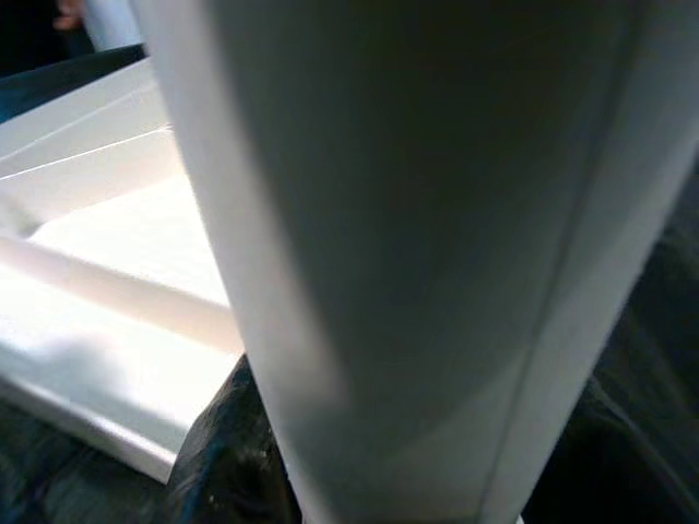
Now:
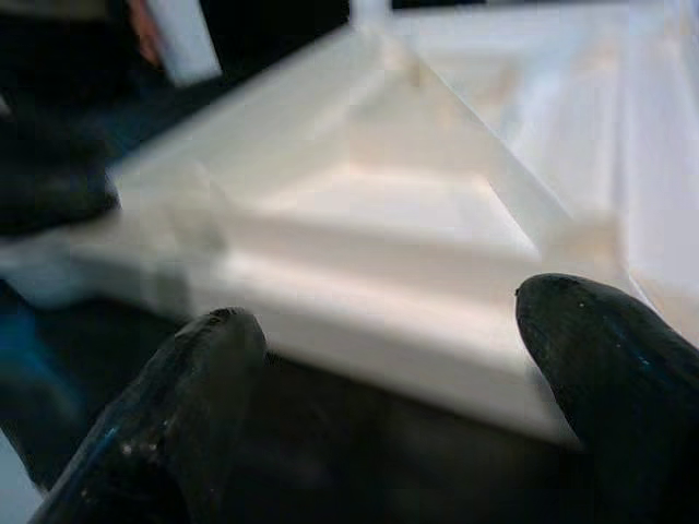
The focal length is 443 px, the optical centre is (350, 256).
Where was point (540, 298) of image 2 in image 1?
on the gripper
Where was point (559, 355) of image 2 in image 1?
on the gripper
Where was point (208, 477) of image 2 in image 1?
on the gripper
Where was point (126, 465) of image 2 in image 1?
on the gripper
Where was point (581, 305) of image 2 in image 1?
on the gripper
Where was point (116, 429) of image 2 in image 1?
on the gripper
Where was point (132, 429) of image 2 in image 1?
on the gripper
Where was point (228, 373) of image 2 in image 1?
on the gripper
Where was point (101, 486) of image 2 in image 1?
on the gripper
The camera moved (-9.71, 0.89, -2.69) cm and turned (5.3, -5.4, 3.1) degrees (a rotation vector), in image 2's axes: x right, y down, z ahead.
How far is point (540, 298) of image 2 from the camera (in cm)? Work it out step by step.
Match in image 1: it moves with the camera, so can't triangulate
Depth by eye ~ 9.4 cm
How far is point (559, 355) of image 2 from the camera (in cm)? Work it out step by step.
Match in image 1: it moves with the camera, so can't triangulate
Depth by eye ~ 8.5 cm
